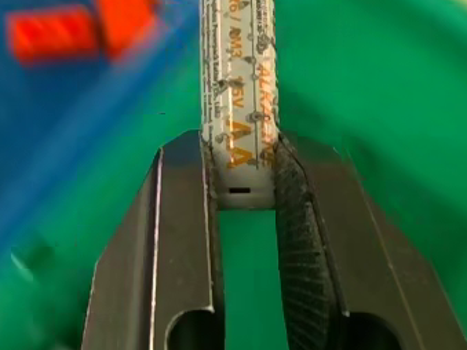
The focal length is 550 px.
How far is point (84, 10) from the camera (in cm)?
20.7
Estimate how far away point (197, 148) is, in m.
0.087
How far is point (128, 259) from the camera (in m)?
0.065
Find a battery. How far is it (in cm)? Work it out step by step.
Location: (237, 42)
Endpoints: (202, 77), (275, 75)
Size in pixels = sqrt((275 - 202)^2 + (77 - 75)^2) = 73 px
Actual size: about 1.3 cm
Depth = focal length * actual size / size in pixels = 550 * 1.3 / 73 = 9.8 cm
